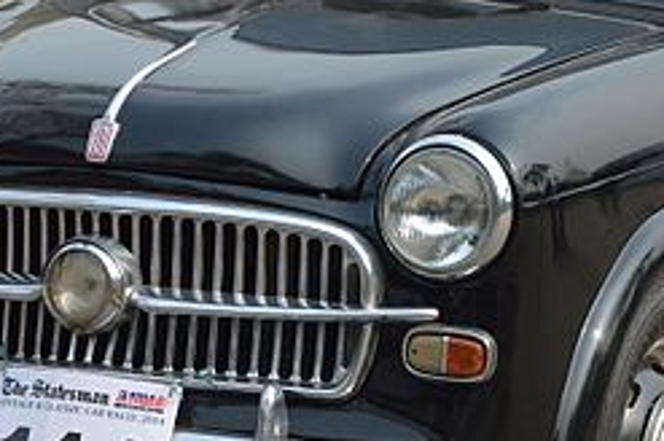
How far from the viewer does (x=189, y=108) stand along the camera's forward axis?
6.09 metres

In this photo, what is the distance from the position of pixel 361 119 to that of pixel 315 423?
53 centimetres

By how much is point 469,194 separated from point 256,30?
0.83 meters

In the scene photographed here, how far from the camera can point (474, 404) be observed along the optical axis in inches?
232

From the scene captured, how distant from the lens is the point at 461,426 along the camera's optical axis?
19.4 feet

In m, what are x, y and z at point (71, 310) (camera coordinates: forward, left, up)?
(6.05, 0.45, -0.15)

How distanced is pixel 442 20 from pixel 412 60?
15.5 inches

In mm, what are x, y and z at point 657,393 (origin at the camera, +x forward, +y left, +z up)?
(6307, -585, -312)

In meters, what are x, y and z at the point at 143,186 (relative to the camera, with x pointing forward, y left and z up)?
(6.04, 0.32, 0.06)

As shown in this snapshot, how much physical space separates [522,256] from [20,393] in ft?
2.96

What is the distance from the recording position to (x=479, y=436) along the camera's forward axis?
5.90 m

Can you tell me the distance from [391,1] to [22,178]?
3.39 feet

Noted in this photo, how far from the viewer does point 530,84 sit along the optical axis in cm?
621

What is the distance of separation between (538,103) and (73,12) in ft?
3.96

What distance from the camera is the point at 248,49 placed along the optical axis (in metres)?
6.42

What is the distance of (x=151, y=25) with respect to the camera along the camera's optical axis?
670 centimetres

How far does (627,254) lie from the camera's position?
6.16m

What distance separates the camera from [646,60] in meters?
6.51
